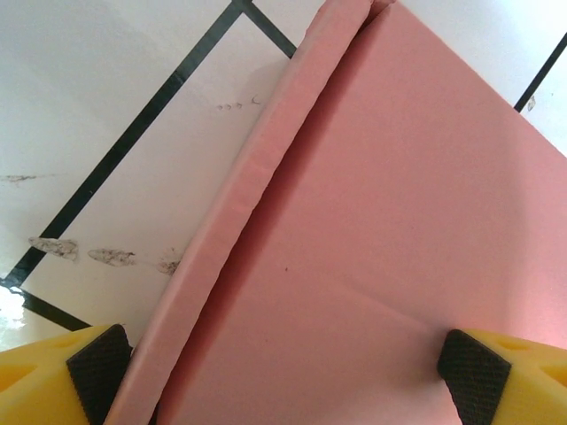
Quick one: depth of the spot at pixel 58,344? Approx. 7.8 cm.
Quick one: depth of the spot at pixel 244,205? Approx. 7.1 cm.
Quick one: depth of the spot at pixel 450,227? Approx. 8.2 cm.
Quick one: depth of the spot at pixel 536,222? Approx. 8.9 cm.
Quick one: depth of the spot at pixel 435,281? Approx. 8.4 cm.
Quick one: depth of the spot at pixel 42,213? Approx. 9.0 cm.
